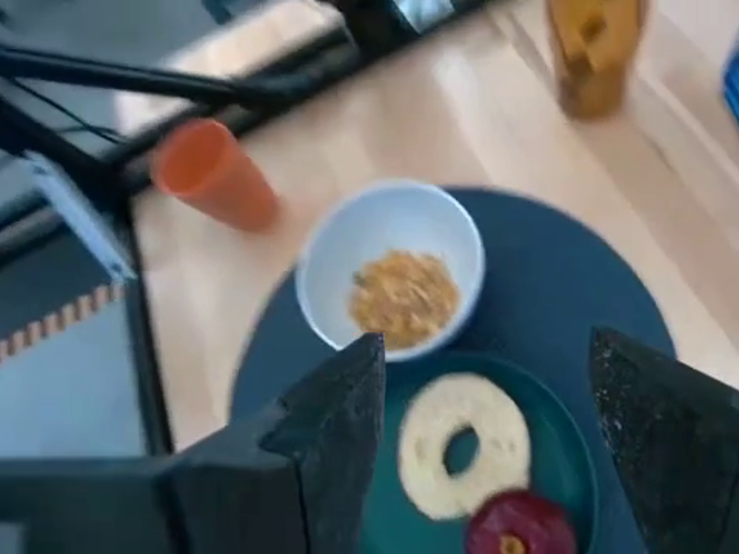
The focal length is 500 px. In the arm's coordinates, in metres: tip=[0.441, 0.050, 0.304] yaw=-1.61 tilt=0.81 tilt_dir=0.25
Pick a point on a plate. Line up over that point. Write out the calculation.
Plate: at (401, 531)
Where the gripper would land: (562, 455)
Offset right in the picture ≈ -0.125 m
Offset up in the picture ≈ -0.052 m
Picture right, in the arm's axes = (cos(yaw), sin(yaw)) = (cos(-1.61), sin(-1.61)) = (-0.039, -0.999)
Picture up, in the arm's axes = (-sin(yaw), cos(yaw)) = (0.999, -0.039)
Move = offset right × picture right + offset up × picture up = -0.125 × (-0.039, -0.999) + (-0.052) × (0.999, -0.039) = (-0.047, 0.127) m
Target = tip + move = (0.441, 0.050) + (-0.047, 0.127) = (0.394, 0.177) m
Length of the move = √((-0.047)² + 0.127²) = 0.135 m
Already lined up (within 0.02 m)? 0.135 ≥ 0.02, so no
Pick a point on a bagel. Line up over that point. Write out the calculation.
Bagel: at (459, 402)
Where the gripper would land: (562, 455)
Offset right in the picture ≈ -0.074 m
Offset up in the picture ≈ 0.040 m
Picture right, in the arm's axes = (cos(yaw), sin(yaw)) = (cos(-1.61), sin(-1.61)) = (-0.039, -0.999)
Picture up, in the arm's axes = (-sin(yaw), cos(yaw)) = (0.999, -0.039)
Move = offset right × picture right + offset up × picture up = -0.074 × (-0.039, -0.999) + 0.040 × (0.999, -0.039) = (0.043, 0.072) m
Target = tip + move = (0.441, 0.050) + (0.043, 0.072) = (0.484, 0.122) m
Length of the move = √(0.043² + 0.072²) = 0.084 m
Already lined up (within 0.02 m)? 0.084 ≥ 0.02, so no
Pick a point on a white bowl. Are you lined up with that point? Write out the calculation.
White bowl: at (405, 216)
Where the gripper would land: (562, 455)
Offset right in the picture ≈ -0.112 m
Offset up in the picture ≈ 0.199 m
Picture right, in the arm's axes = (cos(yaw), sin(yaw)) = (cos(-1.61), sin(-1.61)) = (-0.039, -0.999)
Picture up, in the arm's axes = (-sin(yaw), cos(yaw)) = (0.999, -0.039)
Move = offset right × picture right + offset up × picture up = -0.112 × (-0.039, -0.999) + 0.199 × (0.999, -0.039) = (0.203, 0.104) m
Target = tip + move = (0.441, 0.050) + (0.203, 0.104) = (0.644, 0.154) m
Length of the move = √(0.203² + 0.104²) = 0.228 m
Lined up (within 0.02 m)? 0.228 ≥ 0.02, so no
